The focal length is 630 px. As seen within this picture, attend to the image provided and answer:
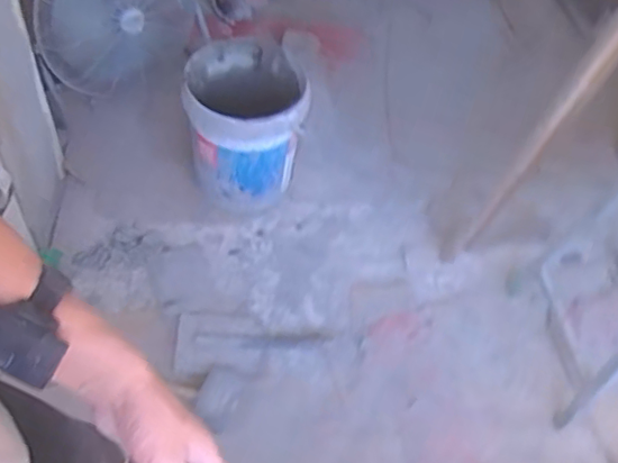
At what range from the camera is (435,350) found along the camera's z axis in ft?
4.950

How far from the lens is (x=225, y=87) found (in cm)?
149.4

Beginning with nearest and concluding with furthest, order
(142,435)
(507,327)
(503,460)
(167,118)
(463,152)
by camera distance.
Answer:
(142,435) < (503,460) < (507,327) < (167,118) < (463,152)

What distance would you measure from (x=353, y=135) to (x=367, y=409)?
83.2 centimetres

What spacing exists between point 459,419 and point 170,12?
1.257 m

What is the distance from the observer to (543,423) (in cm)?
141.4

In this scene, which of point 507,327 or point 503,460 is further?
point 507,327

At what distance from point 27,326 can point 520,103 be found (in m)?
1.798

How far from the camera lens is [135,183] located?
173.0cm

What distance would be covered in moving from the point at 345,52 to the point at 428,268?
810 mm

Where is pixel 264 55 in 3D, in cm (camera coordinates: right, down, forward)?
(-10.8, -42.9, 153.8)

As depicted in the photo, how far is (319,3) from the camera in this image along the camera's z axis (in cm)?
221.5

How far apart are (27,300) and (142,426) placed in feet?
0.404

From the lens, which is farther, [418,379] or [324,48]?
[324,48]

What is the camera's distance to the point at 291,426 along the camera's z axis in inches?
54.81

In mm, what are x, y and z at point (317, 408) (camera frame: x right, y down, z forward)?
(19, 399, 1422)

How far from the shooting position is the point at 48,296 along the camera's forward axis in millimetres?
457

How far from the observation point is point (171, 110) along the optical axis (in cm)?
169.1

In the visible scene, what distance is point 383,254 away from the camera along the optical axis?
1675 mm

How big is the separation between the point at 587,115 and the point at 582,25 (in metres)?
0.330

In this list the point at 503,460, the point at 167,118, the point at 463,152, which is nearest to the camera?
the point at 503,460

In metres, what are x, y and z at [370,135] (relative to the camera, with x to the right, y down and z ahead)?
(0.185, -0.290, 1.904)

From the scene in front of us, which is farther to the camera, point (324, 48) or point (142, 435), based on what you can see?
point (324, 48)
